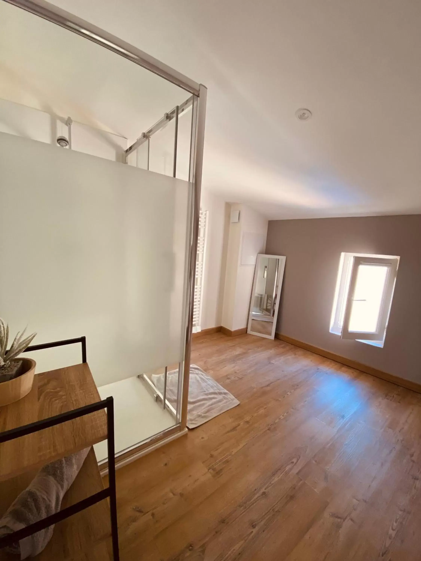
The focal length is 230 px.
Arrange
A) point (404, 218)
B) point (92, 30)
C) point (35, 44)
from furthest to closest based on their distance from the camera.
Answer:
point (404, 218), point (35, 44), point (92, 30)

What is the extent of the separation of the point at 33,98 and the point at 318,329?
391 centimetres

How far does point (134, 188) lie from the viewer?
1.27m

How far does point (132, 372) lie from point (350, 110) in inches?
80.3

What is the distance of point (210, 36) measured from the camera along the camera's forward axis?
1.12m

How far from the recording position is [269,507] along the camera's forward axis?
1317 millimetres

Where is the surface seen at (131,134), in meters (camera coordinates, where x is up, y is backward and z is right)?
(1.36, -2.13, -0.73)

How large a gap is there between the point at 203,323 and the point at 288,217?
217cm

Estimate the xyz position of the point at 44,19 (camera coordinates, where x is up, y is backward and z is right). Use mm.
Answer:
(1241, -1091, -792)

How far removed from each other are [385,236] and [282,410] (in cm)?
233

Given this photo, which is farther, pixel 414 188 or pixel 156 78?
pixel 414 188

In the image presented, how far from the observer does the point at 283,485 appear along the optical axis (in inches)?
57.2

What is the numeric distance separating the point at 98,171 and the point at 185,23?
801 millimetres

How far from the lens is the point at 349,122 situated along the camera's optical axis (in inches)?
55.6

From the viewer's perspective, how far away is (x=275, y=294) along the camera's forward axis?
3.83 m

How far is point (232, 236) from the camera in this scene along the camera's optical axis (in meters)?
3.66

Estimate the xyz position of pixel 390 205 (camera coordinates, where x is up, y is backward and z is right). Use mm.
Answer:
(788, -2410, 1891)

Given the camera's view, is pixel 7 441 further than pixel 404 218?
No

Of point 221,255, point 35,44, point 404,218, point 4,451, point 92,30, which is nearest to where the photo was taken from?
point 4,451

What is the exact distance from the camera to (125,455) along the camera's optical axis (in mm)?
1529

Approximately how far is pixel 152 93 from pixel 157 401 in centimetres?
236

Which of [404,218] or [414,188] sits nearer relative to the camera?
[414,188]

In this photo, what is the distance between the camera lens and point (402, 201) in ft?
7.43
